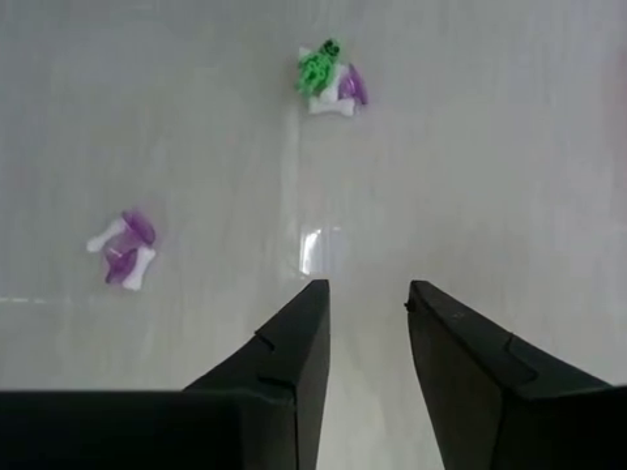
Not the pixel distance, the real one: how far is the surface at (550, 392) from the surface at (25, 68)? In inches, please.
roughly 12.2 in
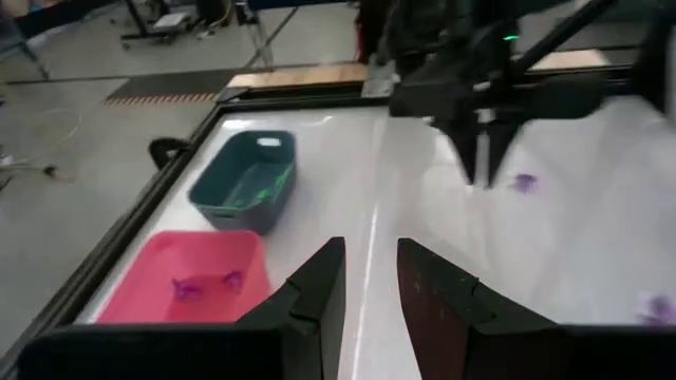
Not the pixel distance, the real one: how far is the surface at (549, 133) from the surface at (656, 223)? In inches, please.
roughly 7.1 in
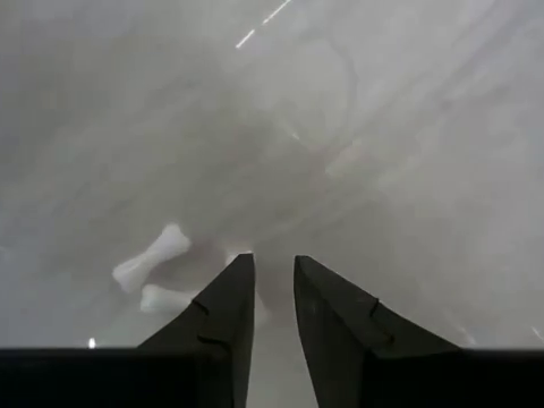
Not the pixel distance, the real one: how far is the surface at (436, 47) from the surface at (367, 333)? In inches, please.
roughly 3.6 in
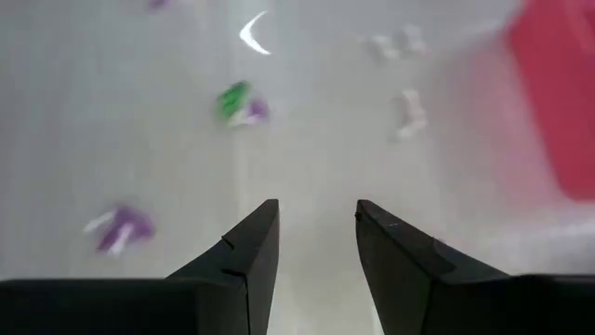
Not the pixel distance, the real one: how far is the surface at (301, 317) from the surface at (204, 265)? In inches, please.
roughly 7.5 in
